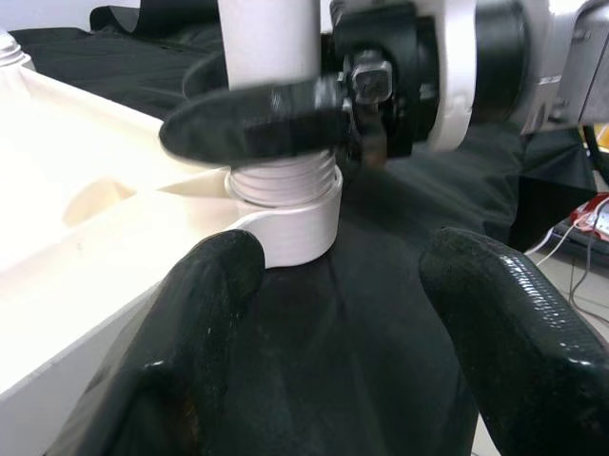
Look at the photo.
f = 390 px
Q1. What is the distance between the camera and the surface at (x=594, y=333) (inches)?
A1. ~2.3 in

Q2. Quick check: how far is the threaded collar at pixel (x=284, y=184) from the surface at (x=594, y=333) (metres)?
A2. ~0.107 m

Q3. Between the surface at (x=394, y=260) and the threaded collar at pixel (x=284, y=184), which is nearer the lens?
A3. the threaded collar at pixel (x=284, y=184)

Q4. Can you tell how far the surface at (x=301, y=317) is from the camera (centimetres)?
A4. ~15.6 cm

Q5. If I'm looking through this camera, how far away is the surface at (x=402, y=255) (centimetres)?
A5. ~18.5 cm

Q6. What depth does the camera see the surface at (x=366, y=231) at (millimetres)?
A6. ~201 mm

